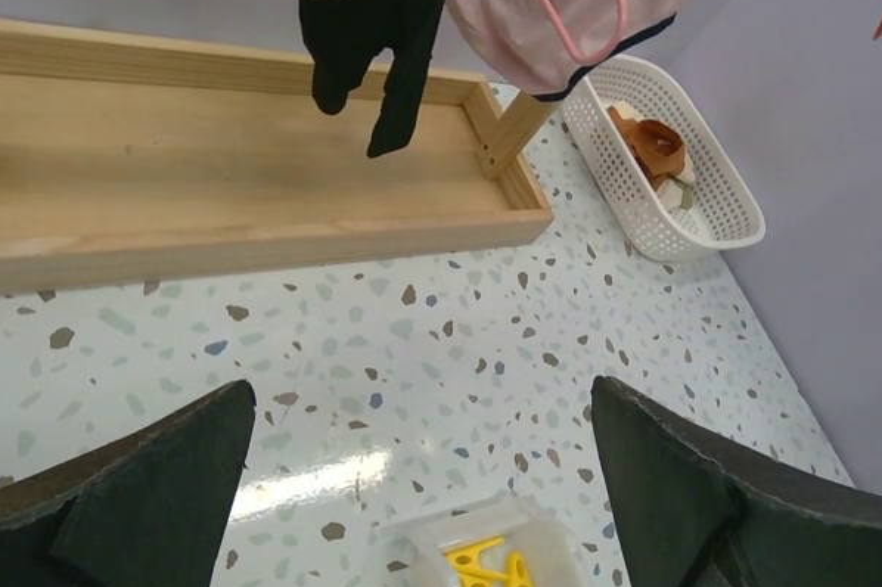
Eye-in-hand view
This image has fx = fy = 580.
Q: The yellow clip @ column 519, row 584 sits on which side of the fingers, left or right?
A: right
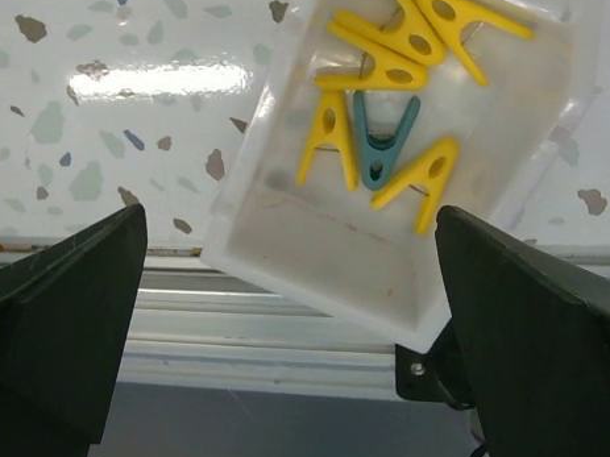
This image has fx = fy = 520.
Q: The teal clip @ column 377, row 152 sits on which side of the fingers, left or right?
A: right
